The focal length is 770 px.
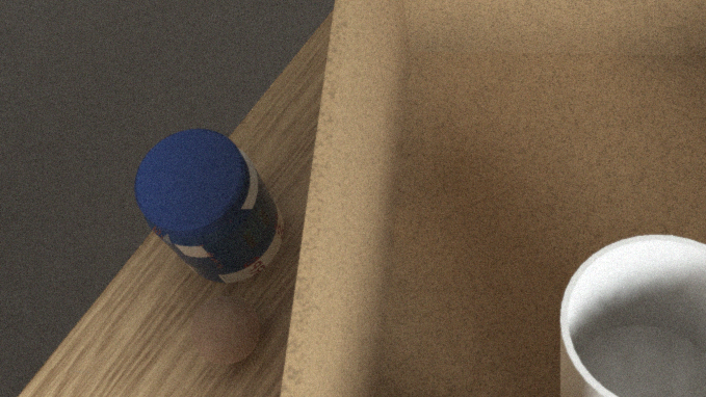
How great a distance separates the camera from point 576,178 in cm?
51.9

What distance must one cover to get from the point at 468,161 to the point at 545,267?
0.09m

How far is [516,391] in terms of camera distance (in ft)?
1.53

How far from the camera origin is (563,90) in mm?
548

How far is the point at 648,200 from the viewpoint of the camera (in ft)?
1.66

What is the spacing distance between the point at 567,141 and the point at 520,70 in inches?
2.66

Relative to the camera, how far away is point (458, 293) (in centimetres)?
49.7

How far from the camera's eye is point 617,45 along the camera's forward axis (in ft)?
1.79

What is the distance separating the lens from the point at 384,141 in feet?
1.50

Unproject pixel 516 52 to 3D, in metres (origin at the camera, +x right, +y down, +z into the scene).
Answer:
(0.121, -0.108, 0.566)

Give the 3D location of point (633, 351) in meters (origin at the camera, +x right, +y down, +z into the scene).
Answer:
(0.148, 0.081, 0.397)

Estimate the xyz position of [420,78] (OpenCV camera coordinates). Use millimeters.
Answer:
(50, -89, 570)

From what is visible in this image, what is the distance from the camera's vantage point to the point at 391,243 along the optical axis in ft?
1.67

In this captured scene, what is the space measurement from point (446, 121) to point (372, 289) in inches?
6.72

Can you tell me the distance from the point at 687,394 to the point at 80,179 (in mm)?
1363

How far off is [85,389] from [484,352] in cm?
26.0

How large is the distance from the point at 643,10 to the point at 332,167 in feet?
1.00

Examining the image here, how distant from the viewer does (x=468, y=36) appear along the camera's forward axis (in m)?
0.56
